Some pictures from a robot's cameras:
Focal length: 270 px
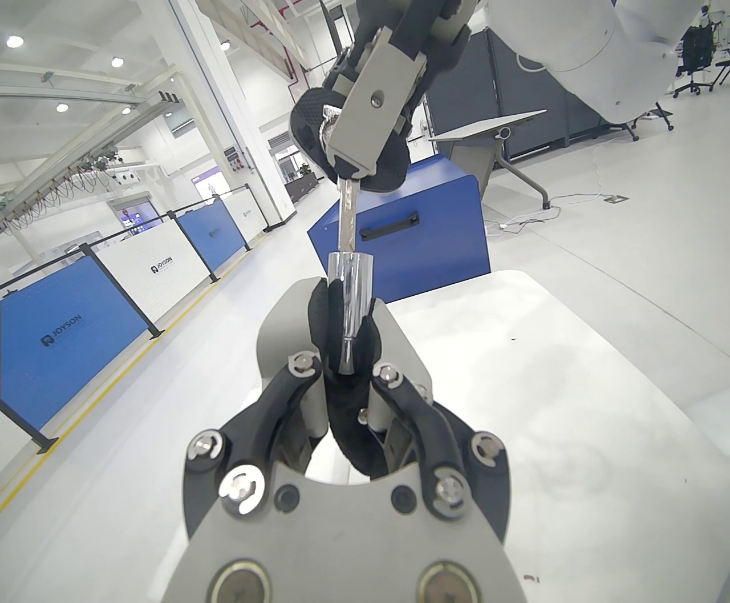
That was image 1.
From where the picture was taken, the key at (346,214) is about 0.12 meters away.
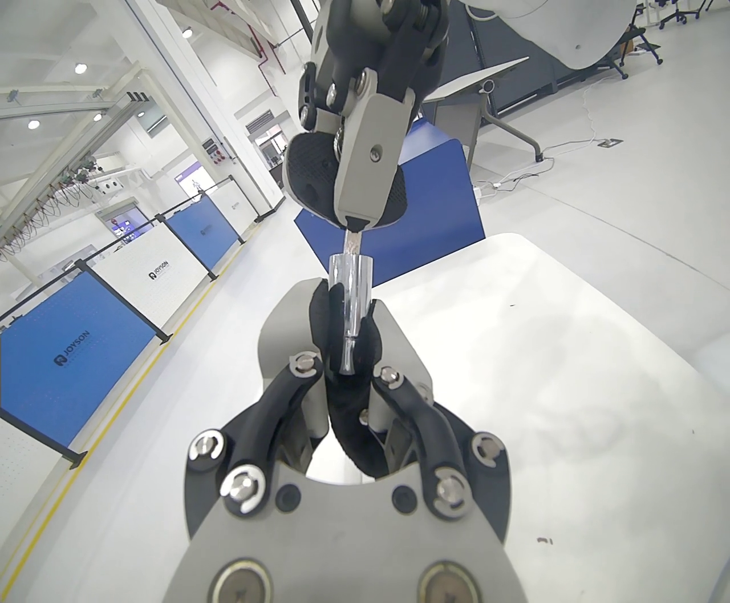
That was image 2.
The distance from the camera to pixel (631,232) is 1.17 meters.
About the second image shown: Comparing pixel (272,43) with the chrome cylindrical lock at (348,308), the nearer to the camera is the chrome cylindrical lock at (348,308).
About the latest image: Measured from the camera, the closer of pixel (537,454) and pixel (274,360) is pixel (274,360).
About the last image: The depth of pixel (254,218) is 6.20 meters.
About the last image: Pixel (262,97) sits 6.08 meters from the camera.
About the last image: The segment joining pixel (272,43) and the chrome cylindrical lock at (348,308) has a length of 8.06 meters.
